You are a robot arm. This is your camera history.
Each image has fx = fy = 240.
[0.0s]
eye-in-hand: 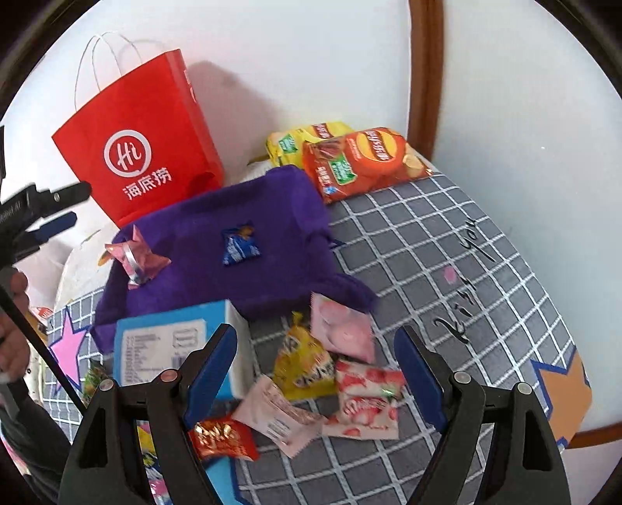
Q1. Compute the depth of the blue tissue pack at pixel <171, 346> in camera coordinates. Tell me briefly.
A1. Approximately 18.0 cm.

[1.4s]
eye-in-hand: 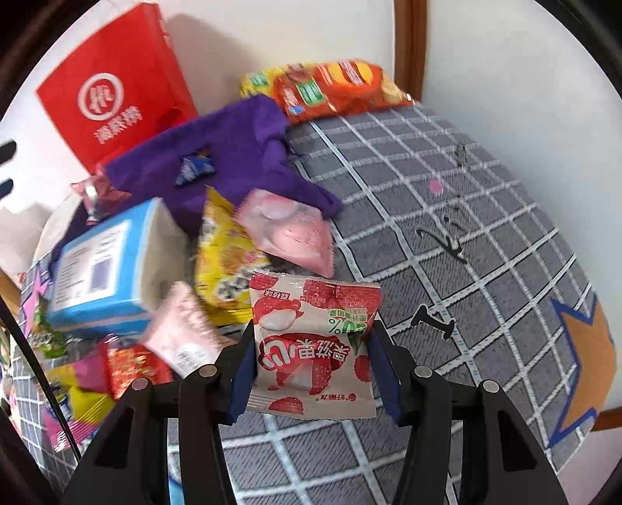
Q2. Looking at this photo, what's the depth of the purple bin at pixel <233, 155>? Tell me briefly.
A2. About 25.0 cm.

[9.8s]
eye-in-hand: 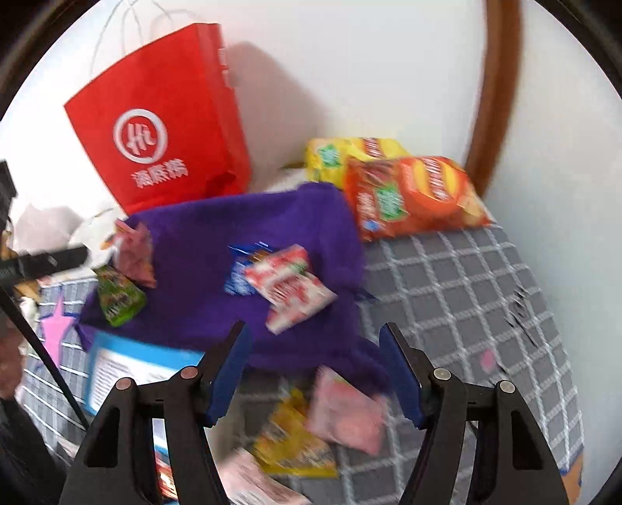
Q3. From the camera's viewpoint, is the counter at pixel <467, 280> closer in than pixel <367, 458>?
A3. No

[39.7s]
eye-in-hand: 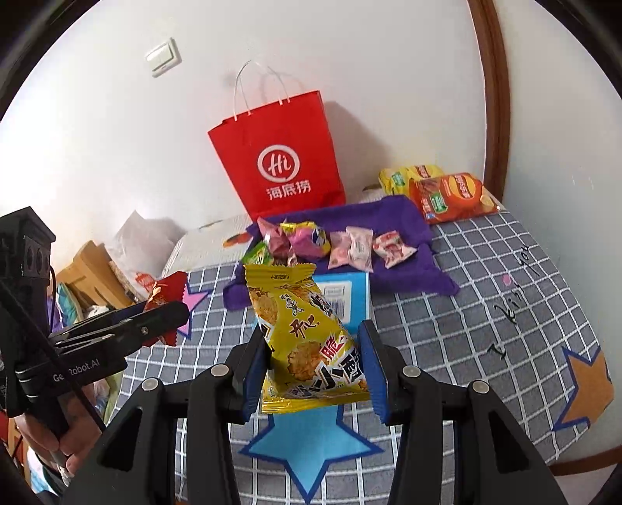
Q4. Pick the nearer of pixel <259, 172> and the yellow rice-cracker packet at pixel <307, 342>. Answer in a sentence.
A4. The nearer one is the yellow rice-cracker packet at pixel <307, 342>.

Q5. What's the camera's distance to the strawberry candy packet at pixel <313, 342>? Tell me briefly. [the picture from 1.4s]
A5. Maybe 9.9 cm.

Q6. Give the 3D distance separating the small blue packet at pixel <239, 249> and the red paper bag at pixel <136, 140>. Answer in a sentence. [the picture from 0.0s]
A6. I'd say 23.2 cm.

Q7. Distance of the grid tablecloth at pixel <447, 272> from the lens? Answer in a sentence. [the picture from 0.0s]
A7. It's roughly 25.6 cm from the lens.

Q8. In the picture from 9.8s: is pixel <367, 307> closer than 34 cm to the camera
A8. Yes

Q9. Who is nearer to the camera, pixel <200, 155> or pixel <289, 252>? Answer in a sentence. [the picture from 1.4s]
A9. Pixel <289, 252> is in front.

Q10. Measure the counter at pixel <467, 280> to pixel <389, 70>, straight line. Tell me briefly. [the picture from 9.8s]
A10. Looks like 35.1 cm.

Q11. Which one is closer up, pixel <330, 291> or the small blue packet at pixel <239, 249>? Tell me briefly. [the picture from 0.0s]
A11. Looks like pixel <330, 291>.

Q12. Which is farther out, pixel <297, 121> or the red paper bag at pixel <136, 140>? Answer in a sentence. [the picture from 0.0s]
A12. That would be pixel <297, 121>.

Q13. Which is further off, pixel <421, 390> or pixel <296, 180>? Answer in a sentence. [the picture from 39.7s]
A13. Pixel <296, 180> lies farther out.

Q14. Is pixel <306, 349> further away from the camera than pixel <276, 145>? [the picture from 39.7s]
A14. No

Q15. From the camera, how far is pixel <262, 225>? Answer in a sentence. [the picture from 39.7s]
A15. That's 45.3 cm.

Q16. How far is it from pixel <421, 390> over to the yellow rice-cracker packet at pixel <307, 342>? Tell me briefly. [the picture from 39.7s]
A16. roughly 5.4 cm

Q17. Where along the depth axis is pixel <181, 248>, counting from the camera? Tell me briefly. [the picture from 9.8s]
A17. Maybe 28.8 cm.

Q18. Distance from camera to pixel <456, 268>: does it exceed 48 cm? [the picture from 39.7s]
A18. No

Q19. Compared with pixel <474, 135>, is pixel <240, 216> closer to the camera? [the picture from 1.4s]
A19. Yes

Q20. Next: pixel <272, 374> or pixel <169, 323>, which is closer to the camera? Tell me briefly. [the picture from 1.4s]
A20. Pixel <272, 374>, it seems.

